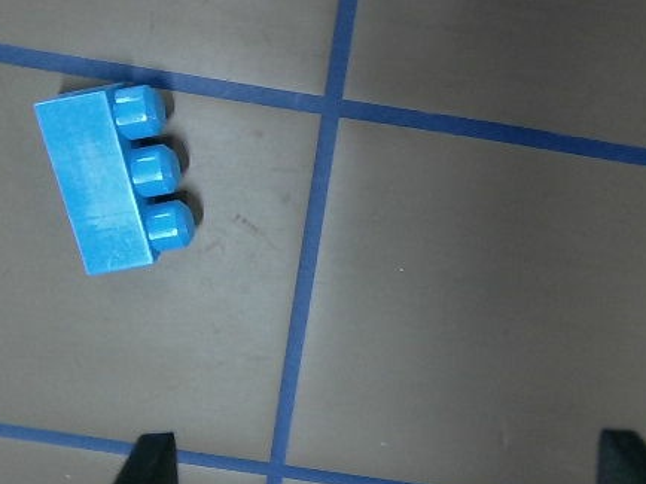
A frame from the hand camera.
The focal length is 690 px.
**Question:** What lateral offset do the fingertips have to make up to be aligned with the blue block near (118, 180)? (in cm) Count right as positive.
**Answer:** -12.6

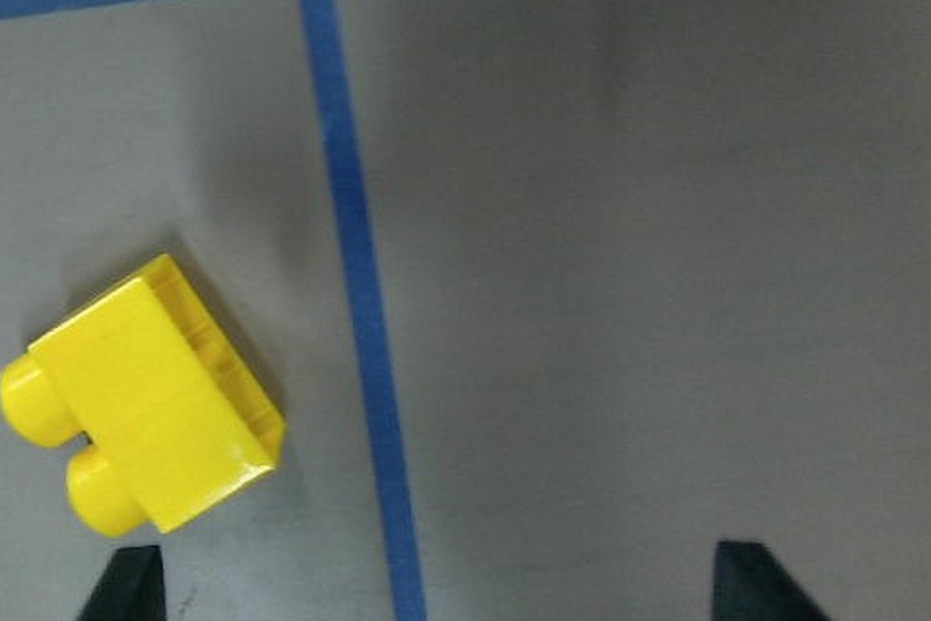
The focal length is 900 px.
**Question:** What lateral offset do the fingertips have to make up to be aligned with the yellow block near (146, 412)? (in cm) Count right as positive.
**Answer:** -7.3

